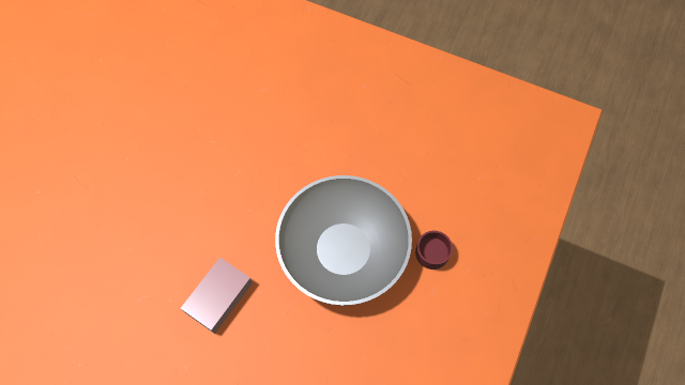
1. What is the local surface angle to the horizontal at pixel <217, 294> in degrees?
0 deg
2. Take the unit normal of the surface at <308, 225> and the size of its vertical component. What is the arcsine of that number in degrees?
56 deg
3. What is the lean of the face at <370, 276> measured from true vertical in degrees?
56 deg
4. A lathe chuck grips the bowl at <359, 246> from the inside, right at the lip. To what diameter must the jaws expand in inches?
5in
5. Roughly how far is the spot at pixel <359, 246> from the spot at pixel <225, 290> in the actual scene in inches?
6in
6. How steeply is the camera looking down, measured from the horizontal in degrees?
67 deg
